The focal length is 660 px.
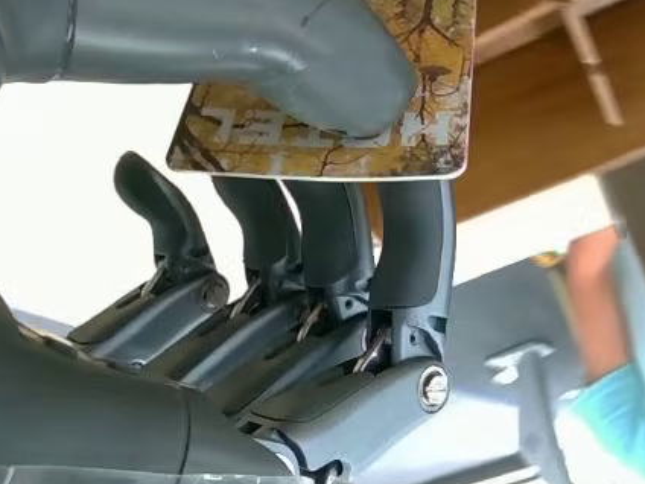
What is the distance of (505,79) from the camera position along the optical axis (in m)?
0.253

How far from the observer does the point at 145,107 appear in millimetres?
363

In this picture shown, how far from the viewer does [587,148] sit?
225 millimetres

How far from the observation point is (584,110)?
0.232 meters
